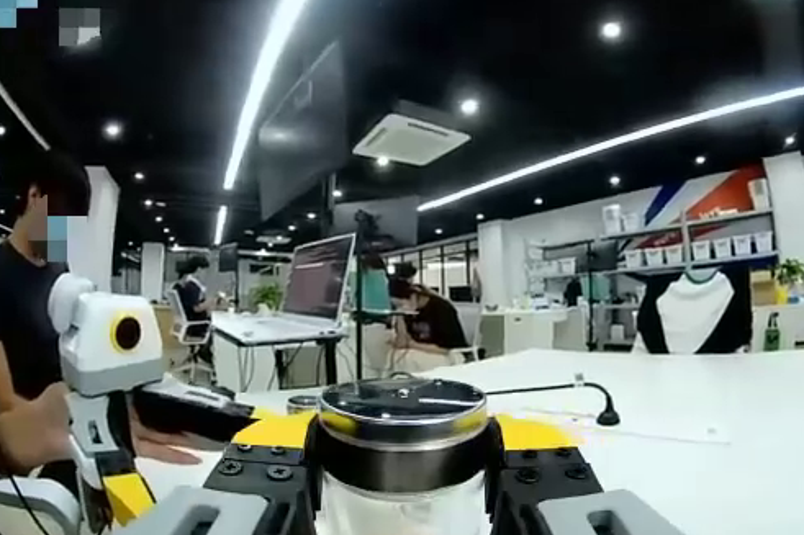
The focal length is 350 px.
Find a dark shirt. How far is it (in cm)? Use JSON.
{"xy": [434, 326], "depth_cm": 240.2}
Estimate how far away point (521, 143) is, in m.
3.982
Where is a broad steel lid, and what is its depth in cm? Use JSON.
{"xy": [395, 416], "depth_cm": 8.8}
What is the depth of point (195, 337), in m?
3.067
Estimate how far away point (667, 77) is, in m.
2.307
